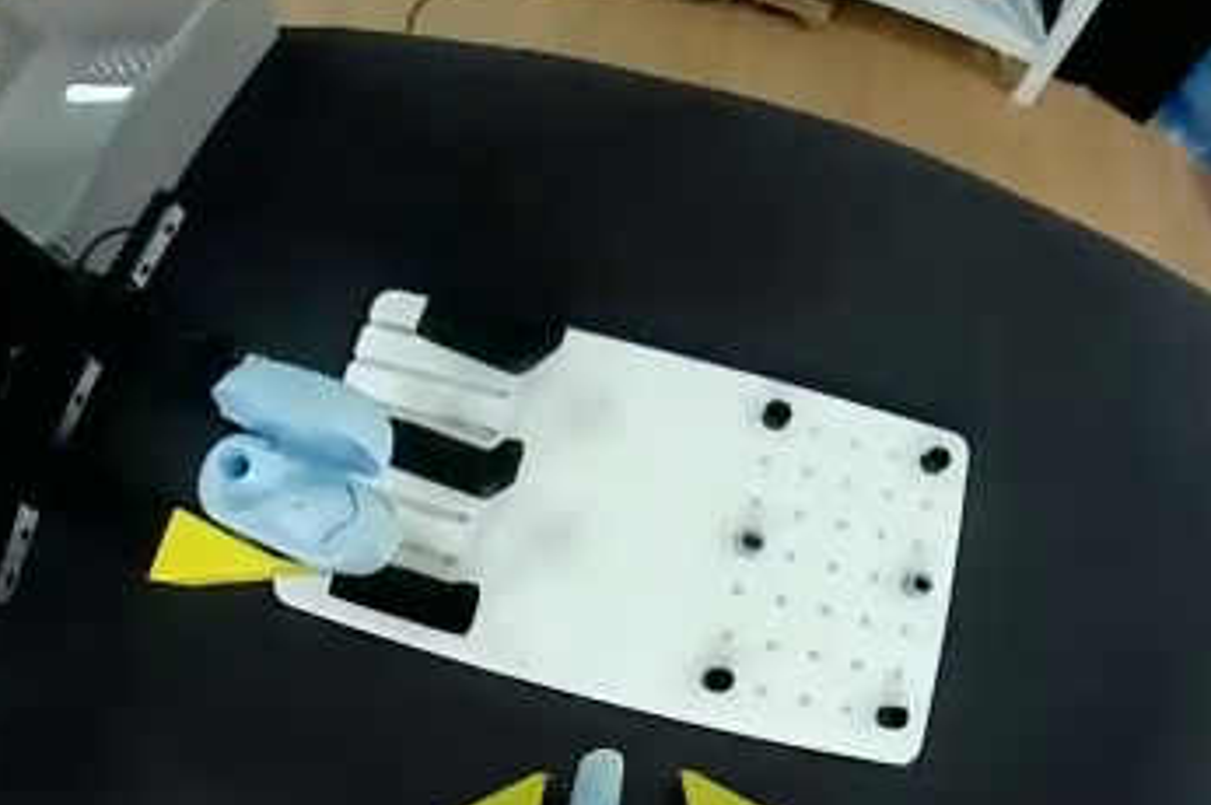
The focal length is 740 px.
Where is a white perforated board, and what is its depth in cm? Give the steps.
Position in the image: (624, 582)
Edges: (591, 698), (680, 360)
Apparent size = sqrt((680 - 591)^2 + (698 - 360)^2) = 350 px
True size ≈ 15.6 cm
Depth = focal length * true size / apparent size = 740 * 15.6 / 350 = 33.0 cm
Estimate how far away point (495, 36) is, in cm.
132.1
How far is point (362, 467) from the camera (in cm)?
16.1
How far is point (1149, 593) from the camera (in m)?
0.33
